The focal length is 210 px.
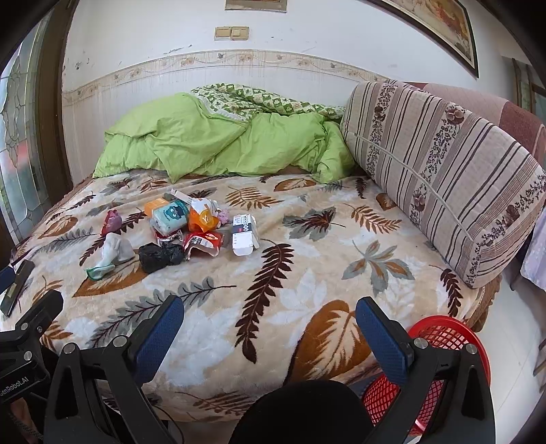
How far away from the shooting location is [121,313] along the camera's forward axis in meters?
0.23

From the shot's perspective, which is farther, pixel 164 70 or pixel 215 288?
pixel 164 70

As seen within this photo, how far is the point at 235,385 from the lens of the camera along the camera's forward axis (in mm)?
206

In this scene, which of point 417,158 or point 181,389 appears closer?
point 181,389

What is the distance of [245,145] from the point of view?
732 mm

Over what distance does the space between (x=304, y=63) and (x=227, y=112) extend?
1.849ft

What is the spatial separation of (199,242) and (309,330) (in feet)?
0.72

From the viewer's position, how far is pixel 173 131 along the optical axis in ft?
2.09

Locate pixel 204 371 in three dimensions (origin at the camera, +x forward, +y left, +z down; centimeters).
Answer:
(20.7, 7.8, 16.3)

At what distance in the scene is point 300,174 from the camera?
793mm

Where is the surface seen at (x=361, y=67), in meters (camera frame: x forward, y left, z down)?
(0.838, -0.539, -0.979)

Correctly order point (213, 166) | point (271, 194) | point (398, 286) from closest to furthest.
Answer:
point (398, 286) < point (271, 194) < point (213, 166)

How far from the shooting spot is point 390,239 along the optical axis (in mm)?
436

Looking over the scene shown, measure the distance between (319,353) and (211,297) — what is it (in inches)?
6.58

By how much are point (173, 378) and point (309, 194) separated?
527mm

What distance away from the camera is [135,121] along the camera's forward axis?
0.63 meters

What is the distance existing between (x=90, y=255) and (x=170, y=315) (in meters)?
0.40

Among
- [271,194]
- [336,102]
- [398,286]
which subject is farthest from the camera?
[336,102]

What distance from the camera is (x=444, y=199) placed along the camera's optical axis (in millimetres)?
347

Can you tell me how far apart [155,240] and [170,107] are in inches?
23.79

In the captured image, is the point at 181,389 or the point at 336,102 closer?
the point at 181,389

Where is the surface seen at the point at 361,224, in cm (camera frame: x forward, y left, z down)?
(49.3, -23.1, -2.7)

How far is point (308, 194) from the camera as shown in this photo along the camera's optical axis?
0.57 m
